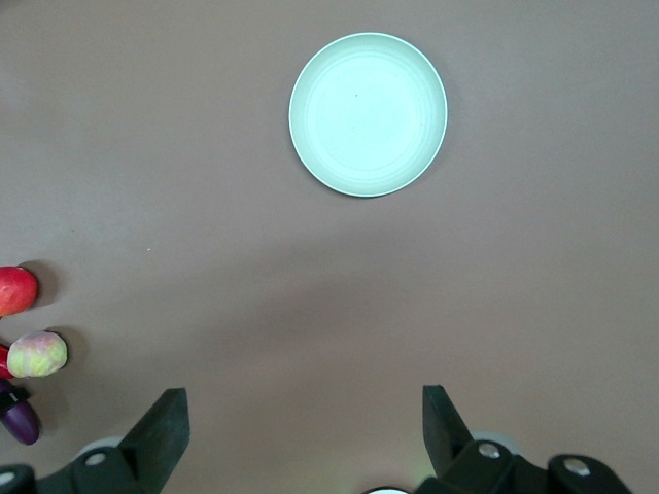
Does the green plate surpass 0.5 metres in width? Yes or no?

no

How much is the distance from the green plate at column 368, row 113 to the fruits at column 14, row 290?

0.598 metres

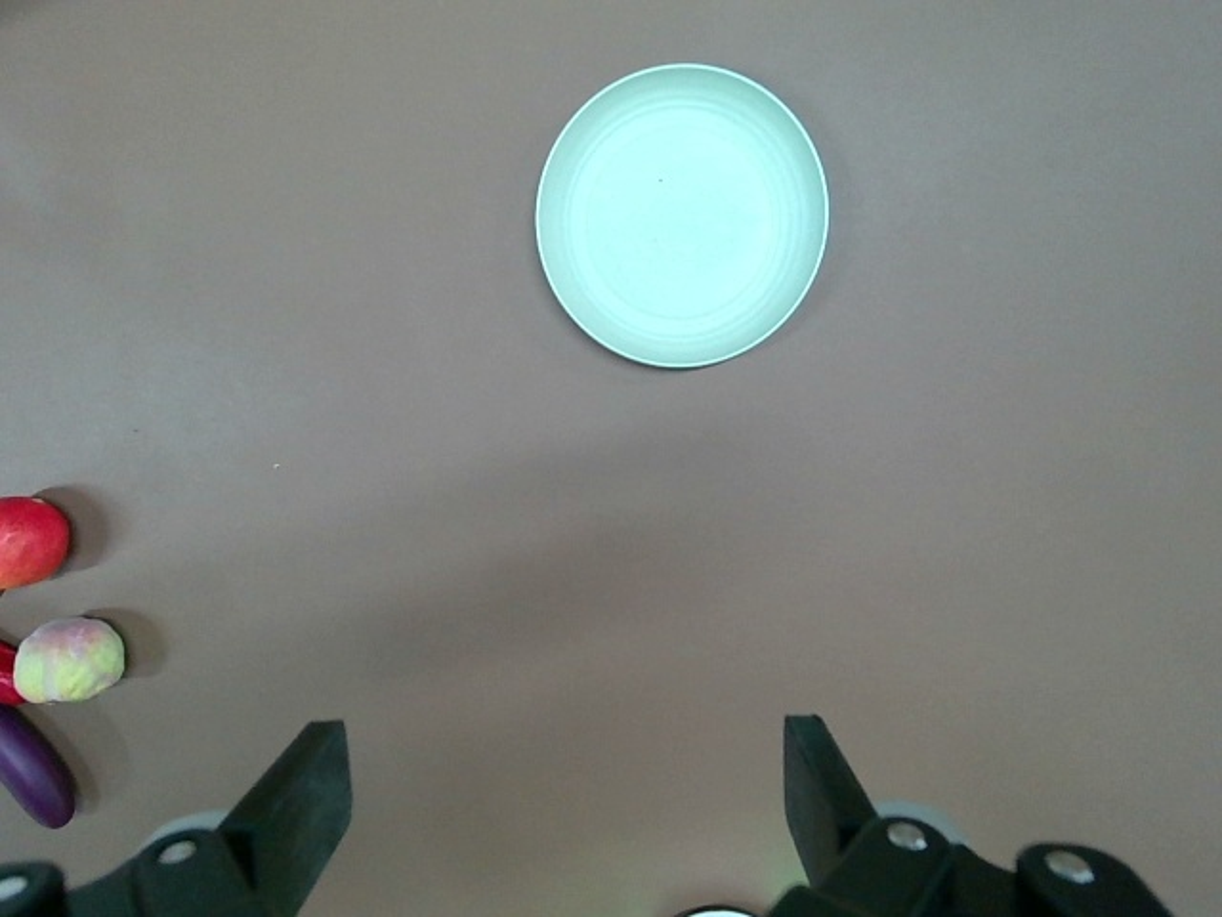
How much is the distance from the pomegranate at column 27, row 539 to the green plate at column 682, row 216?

0.597 metres

